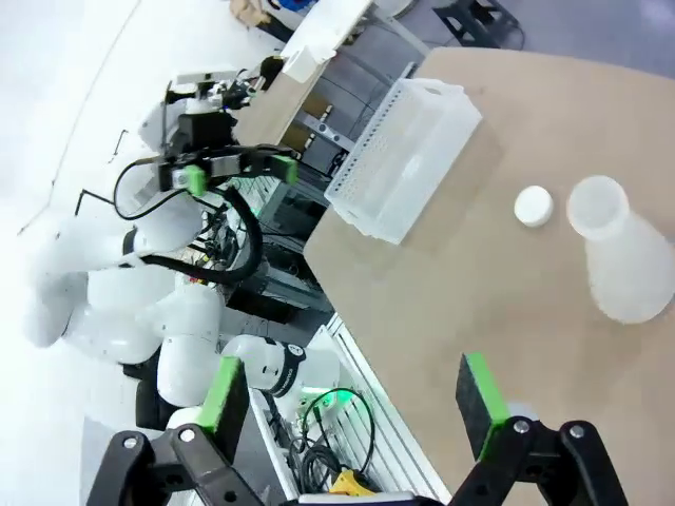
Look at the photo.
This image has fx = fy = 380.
| pixel <316, 252> distance from pixel <474, 96> (inches) | 19 |
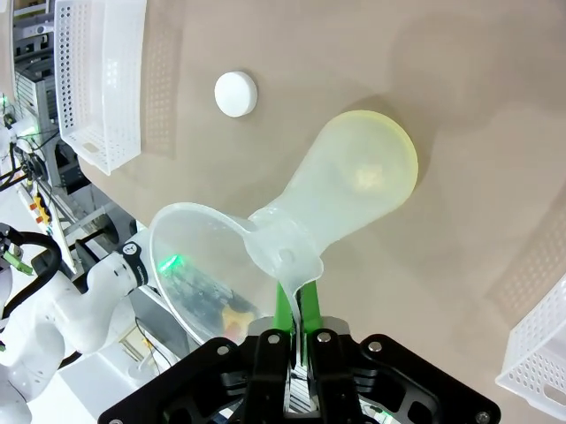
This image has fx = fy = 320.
| pixel <264, 27> distance from pixel <125, 372> (inches) | 54 |
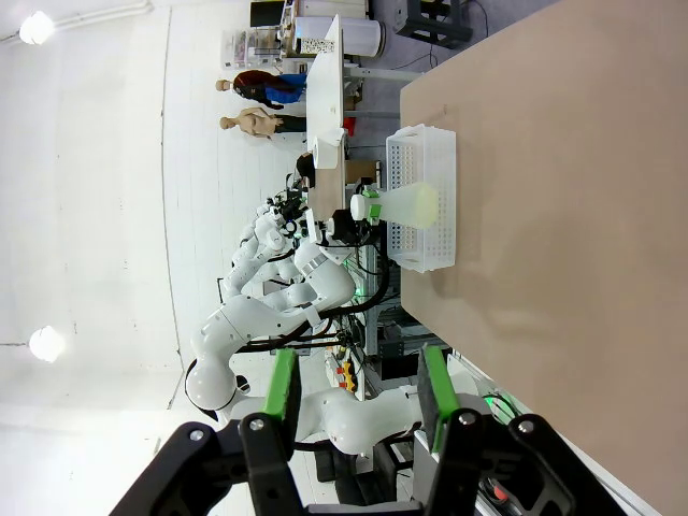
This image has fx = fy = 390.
| pixel <592, 387> distance from pixel <143, 34> (inches) | 203 |
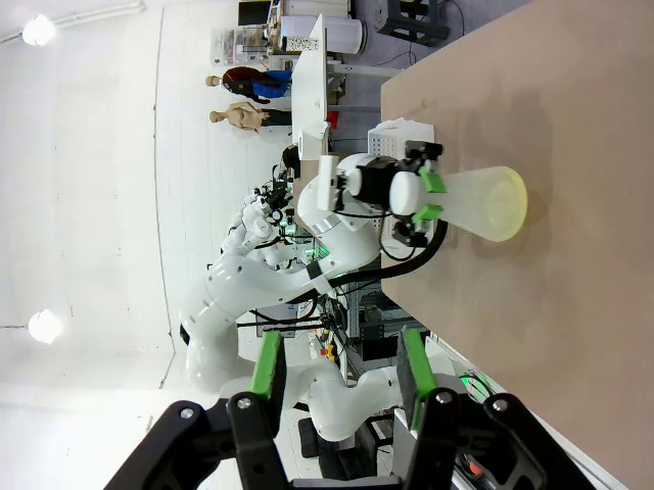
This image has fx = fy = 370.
| pixel <471, 142> distance from pixel <437, 281> (inches) | 12 |
